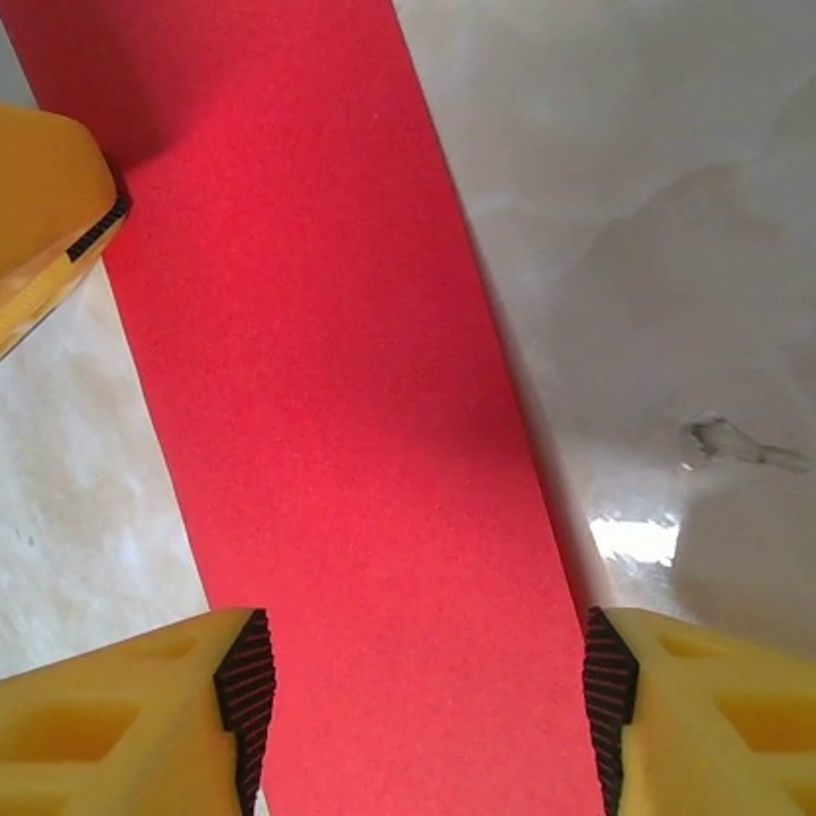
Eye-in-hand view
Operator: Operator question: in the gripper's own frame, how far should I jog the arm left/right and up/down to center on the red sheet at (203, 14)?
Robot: left by 3.6 cm, up by 6.7 cm
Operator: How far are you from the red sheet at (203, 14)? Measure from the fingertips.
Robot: 10.3 cm
